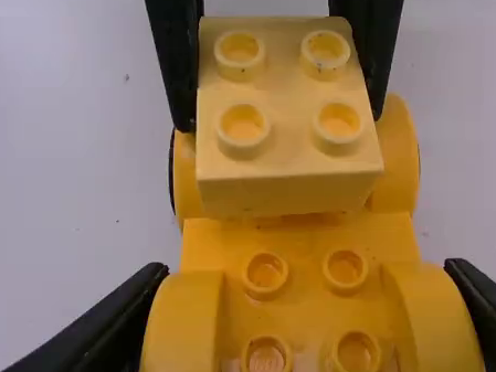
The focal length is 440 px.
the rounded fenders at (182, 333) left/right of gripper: Left
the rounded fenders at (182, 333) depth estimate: 6.9 cm
